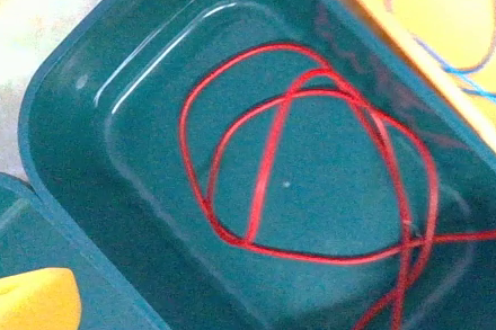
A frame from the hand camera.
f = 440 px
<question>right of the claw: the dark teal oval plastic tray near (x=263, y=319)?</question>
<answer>nope</answer>
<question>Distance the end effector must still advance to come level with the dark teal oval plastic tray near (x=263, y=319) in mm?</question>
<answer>approx. 102 mm</answer>
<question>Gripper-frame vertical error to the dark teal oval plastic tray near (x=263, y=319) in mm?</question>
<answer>152 mm down</answer>
